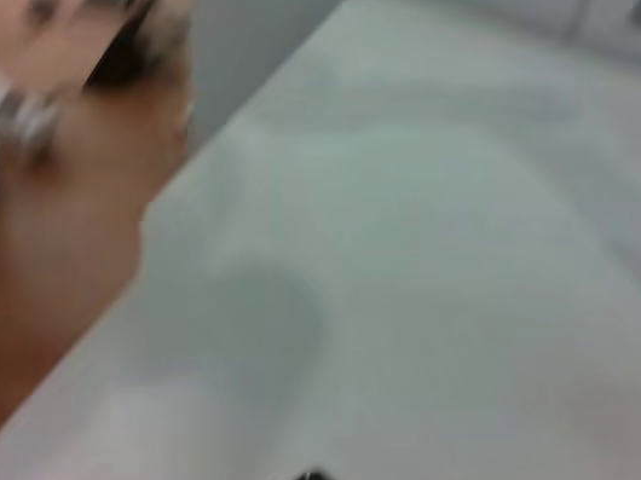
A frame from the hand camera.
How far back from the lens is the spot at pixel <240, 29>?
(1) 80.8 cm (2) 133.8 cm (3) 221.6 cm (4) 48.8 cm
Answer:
1
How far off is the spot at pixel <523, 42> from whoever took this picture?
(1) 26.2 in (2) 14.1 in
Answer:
1
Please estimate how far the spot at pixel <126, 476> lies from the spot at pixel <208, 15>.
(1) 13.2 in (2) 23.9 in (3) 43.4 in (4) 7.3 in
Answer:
2
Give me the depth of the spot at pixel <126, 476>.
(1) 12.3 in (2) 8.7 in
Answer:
1
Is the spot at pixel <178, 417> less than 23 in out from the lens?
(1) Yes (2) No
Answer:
1
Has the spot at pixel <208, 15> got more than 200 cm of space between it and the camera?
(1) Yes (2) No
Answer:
2
